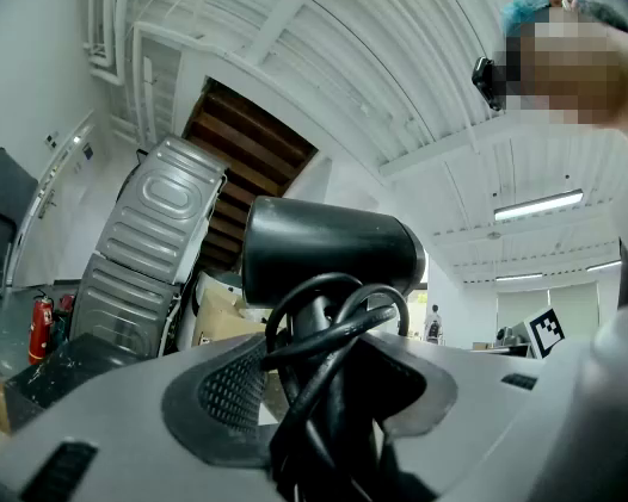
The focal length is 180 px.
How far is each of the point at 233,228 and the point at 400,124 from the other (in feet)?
7.672

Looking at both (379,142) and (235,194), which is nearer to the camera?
(379,142)

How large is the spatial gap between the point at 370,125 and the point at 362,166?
0.418 metres

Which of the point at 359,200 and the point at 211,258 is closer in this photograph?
the point at 359,200

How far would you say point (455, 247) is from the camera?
3137 millimetres

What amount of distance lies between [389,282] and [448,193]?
273.5 centimetres

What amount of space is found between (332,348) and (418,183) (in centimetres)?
255.4

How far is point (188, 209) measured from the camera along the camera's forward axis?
0.915 meters

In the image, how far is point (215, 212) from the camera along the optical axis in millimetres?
2161

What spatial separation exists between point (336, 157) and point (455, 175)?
4.854 ft

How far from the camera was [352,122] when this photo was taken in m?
1.532

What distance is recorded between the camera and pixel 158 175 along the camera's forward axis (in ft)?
2.622

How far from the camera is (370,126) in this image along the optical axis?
5.036 ft

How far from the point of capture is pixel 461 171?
167.6cm

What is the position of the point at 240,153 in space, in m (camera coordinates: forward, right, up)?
(1.679, -0.771, 1.040)

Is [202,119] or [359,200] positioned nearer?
[202,119]

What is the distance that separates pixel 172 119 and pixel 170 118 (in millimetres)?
36

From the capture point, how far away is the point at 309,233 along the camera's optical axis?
0.379ft

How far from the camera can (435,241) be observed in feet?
10.162

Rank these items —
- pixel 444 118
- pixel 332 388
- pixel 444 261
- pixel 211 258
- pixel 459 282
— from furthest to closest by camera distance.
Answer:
1. pixel 459 282
2. pixel 444 261
3. pixel 211 258
4. pixel 444 118
5. pixel 332 388

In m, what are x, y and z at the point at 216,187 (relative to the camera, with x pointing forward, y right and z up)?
(1.048, -0.633, 0.414)

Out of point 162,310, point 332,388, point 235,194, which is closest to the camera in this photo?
point 332,388

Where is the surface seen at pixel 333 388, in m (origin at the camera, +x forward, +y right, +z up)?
(0.082, 0.011, -0.073)
